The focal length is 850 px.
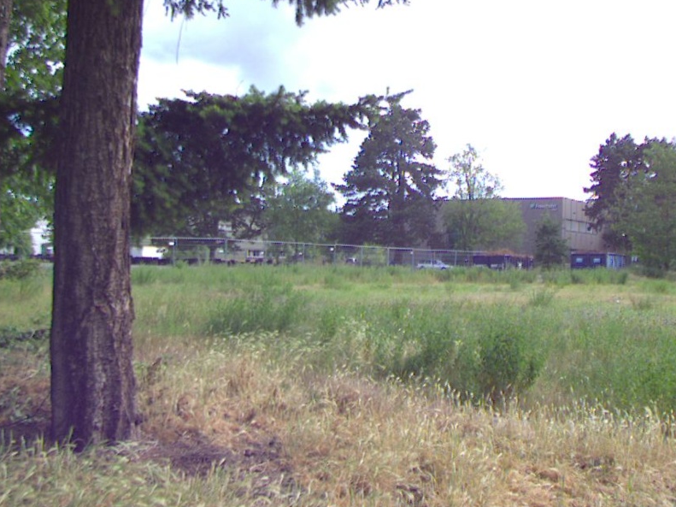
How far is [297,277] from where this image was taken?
35301 mm

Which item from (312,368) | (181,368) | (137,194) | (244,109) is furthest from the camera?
(312,368)

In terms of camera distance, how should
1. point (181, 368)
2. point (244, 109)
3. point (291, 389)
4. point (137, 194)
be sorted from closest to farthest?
point (137, 194), point (244, 109), point (181, 368), point (291, 389)

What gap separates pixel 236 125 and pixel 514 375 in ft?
15.4

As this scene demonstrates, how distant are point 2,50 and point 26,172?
5.44 feet

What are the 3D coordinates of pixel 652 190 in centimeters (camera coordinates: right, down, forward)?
(2239, -436, 6129)

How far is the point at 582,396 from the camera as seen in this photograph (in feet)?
28.3

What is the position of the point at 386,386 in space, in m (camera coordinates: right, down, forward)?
(0.42, 1.14, 7.54)

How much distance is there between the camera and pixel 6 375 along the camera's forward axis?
5843 mm

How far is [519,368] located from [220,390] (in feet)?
11.7

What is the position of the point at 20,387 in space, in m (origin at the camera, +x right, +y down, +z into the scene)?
(-2.02, 0.82, 5.33)

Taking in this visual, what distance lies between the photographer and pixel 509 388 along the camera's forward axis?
28.7ft

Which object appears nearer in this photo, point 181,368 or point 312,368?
point 181,368

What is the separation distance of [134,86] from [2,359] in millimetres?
2693

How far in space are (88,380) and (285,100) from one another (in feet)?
6.45

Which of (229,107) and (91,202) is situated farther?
(229,107)

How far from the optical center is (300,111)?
5529 millimetres

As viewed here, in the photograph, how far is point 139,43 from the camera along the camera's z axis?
4.68m

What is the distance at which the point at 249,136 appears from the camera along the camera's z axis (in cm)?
575

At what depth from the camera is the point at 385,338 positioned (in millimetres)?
9298

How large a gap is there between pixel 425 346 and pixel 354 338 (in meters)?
0.80

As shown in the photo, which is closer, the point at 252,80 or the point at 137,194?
the point at 137,194

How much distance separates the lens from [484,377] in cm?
880
